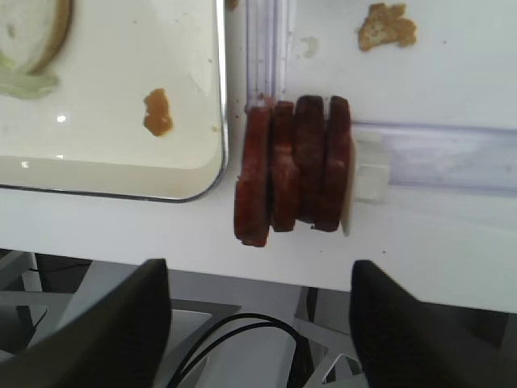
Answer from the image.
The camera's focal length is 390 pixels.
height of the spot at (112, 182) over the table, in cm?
approximately 1.8 centimetres
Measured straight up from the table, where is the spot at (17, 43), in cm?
approximately 1.6 centimetres
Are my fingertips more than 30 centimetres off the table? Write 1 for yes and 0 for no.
0
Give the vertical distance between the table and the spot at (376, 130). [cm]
approximately 0.0 centimetres
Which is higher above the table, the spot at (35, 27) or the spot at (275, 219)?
the spot at (275, 219)
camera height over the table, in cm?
approximately 20.6 centimetres
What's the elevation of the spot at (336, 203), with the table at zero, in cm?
approximately 5.8 centimetres
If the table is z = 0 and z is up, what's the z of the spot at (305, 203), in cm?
approximately 5.6 centimetres
